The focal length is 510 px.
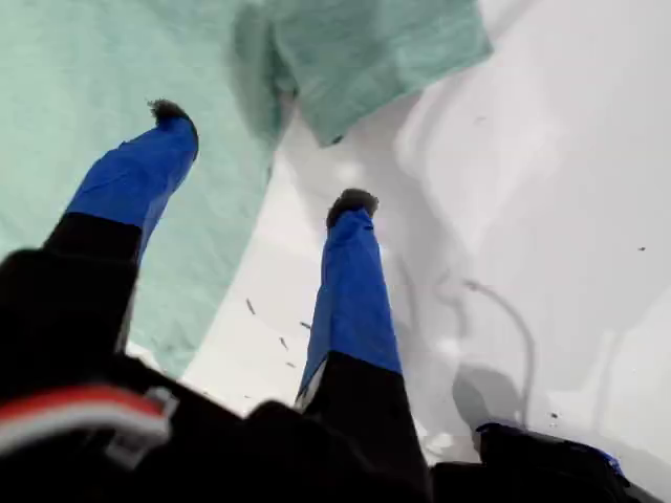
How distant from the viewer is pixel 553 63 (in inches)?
8.03

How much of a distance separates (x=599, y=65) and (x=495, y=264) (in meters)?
0.098

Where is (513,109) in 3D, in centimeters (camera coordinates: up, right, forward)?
(6.0, 7.6, 21.7)

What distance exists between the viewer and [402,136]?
0.239 metres

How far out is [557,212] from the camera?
0.766ft

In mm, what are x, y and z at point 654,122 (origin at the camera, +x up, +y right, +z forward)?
(51, 126, 203)

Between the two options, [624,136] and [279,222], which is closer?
[624,136]

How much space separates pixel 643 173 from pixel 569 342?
94mm

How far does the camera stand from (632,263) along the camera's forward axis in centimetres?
23.3

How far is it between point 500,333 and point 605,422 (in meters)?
0.076

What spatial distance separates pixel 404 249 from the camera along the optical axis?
27.0 centimetres

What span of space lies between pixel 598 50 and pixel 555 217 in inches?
2.82

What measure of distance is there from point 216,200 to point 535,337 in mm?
187

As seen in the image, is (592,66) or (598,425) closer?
(592,66)

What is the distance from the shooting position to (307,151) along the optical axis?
0.259m

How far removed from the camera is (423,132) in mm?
235

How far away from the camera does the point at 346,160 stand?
256 millimetres

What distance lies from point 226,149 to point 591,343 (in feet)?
0.688

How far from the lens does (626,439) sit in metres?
0.281

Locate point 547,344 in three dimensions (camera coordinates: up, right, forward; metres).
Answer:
(-0.048, 0.112, 0.269)
